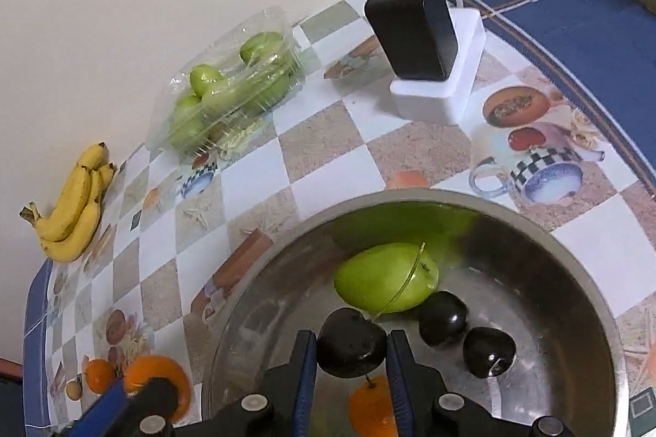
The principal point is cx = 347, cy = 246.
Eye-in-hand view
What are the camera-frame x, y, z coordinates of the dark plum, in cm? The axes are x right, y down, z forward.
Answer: (0.1, 3.4, 11.7)
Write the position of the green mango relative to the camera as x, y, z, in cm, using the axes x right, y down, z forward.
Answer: (1.9, 1.2, 16.3)
